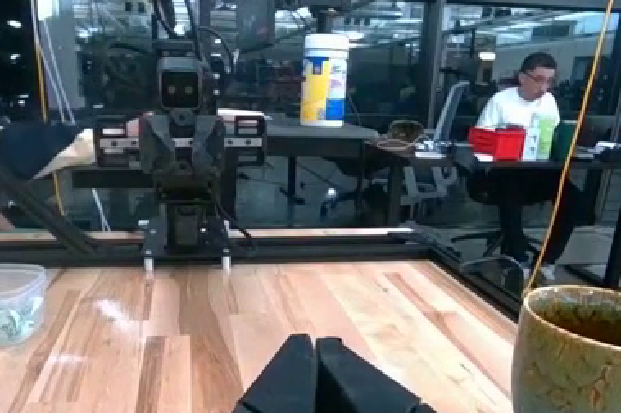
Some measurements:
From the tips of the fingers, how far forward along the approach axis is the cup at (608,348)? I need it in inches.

6.6 inches in the pointing direction.

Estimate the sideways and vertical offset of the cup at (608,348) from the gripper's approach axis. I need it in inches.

The gripper should go 7.1 inches to the right and 3.6 inches down.

